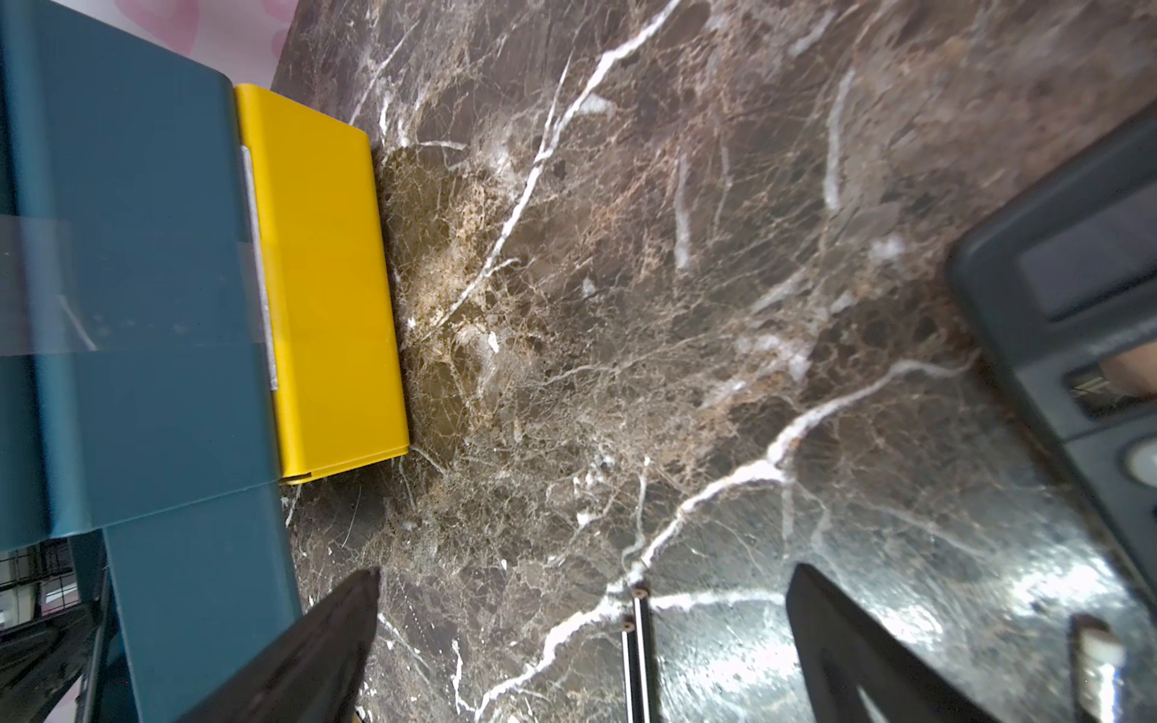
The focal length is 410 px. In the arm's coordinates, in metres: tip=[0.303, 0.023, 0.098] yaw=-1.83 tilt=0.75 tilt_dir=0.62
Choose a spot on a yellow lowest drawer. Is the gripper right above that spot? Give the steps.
Yellow lowest drawer: pixel (339, 402)
Going straight down, the gripper lands at: (700, 492)
Gap right in the picture ≈ -0.187 m
Gap up in the picture ≈ 0.026 m
Picture right, in the arm's axes = (cos(yaw), sin(yaw)) = (cos(-1.83), sin(-1.83)) = (-0.256, -0.967)
Picture up, in the arm's axes = (-sin(yaw), cos(yaw)) = (0.967, -0.256)
Move = gap right × picture right + gap up × picture up = -0.187 × (-0.256, -0.967) + 0.026 × (0.967, -0.256) = (0.073, 0.174) m
Target = tip + move = (0.303, 0.023) + (0.073, 0.174) = (0.376, 0.197) m
Length of the move = √(0.073² + 0.174²) = 0.189 m
Lined up (within 0.02 m)? 0.189 ≥ 0.02, so no
